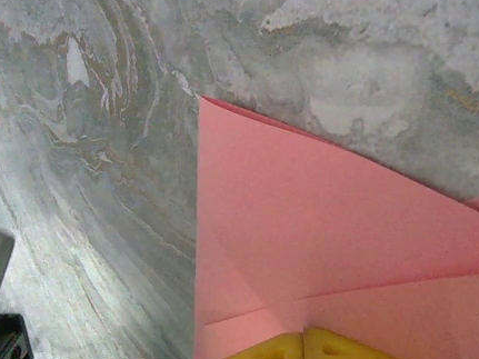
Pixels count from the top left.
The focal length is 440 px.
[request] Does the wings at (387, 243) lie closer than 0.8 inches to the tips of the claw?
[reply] no
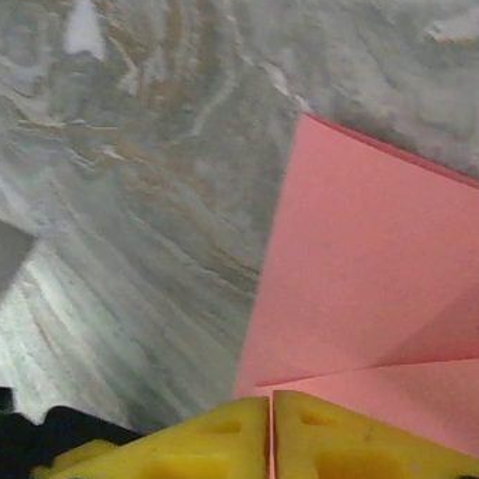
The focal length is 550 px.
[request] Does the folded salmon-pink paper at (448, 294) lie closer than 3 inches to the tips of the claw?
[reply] yes
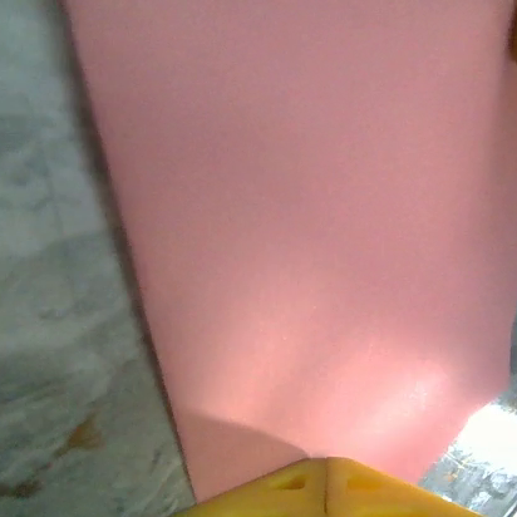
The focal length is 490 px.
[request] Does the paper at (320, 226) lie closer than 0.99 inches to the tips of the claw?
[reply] no
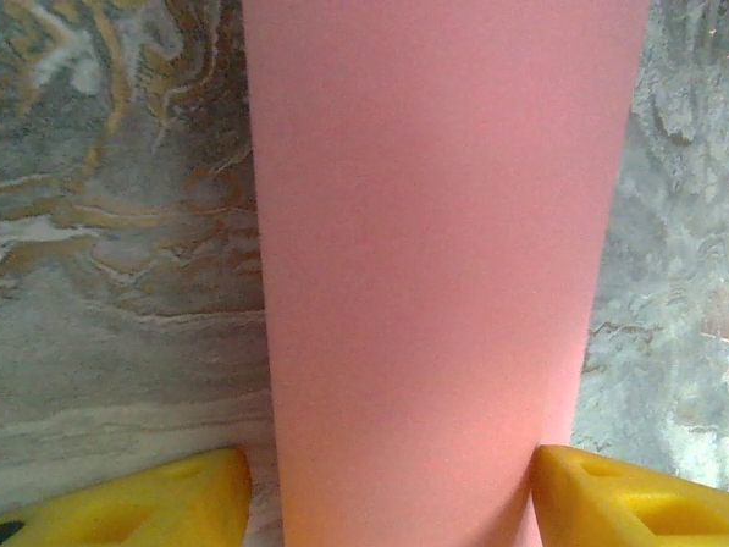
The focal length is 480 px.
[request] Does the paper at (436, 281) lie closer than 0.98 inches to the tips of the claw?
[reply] no
